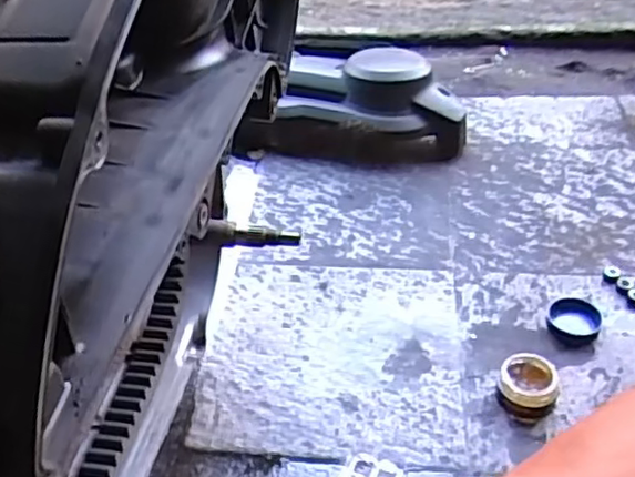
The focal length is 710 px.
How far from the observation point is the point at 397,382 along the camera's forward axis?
807mm

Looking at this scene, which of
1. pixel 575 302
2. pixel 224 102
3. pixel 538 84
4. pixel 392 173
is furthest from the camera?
pixel 538 84

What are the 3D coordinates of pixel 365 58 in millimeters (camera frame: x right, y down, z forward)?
(76, -289, 1151)

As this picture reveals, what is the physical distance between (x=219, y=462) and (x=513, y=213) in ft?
1.788

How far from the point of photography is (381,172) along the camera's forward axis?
3.662 feet

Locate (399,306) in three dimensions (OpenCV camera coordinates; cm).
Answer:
(10.3, 8.5, 90.0)

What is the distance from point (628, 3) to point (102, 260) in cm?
162.6

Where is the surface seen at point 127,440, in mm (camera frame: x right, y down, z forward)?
(-120, 128, 449)

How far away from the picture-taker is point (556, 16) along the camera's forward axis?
158.1 centimetres

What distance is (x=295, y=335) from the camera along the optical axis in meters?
0.870

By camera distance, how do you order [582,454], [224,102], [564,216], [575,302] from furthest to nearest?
1. [564,216]
2. [575,302]
3. [224,102]
4. [582,454]

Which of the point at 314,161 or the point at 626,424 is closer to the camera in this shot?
the point at 626,424

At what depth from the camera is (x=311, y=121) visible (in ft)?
3.761

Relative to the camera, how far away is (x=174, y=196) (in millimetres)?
356

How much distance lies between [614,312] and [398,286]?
25.7cm

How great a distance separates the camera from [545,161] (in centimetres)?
111.2

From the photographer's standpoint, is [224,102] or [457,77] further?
[457,77]

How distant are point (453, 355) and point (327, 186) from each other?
0.371m

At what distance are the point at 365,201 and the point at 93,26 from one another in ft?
2.677

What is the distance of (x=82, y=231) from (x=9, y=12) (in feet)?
0.330

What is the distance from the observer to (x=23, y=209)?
9.28 inches

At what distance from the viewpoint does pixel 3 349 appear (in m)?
0.238

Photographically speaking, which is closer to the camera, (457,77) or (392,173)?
(392,173)
